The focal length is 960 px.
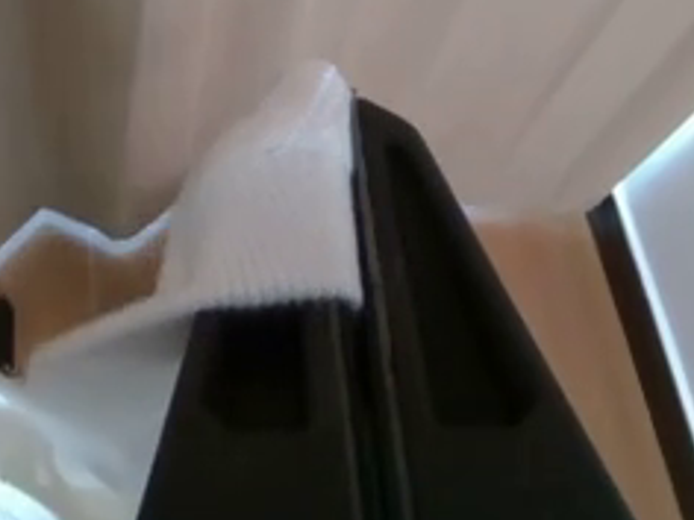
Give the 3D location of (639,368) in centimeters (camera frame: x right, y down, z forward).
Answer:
(46.6, 17.2, 161.7)

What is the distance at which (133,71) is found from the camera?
103.7cm

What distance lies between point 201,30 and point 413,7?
23.6cm

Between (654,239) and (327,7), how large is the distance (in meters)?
0.779

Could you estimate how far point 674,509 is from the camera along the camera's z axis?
155.0 cm

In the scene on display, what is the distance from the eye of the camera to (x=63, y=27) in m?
0.989

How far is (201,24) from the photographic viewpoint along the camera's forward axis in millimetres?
1028

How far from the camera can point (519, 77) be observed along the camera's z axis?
1244mm

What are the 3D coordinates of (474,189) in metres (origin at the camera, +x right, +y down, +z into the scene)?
(0.200, -0.114, 1.560)

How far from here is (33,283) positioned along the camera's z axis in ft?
4.681

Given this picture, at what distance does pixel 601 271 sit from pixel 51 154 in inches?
37.35

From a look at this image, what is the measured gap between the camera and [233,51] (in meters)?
1.077

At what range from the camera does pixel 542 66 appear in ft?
4.025

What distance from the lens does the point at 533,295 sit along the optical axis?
1.638 meters

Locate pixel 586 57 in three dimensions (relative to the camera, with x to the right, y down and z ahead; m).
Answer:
(0.298, -0.256, 1.220)
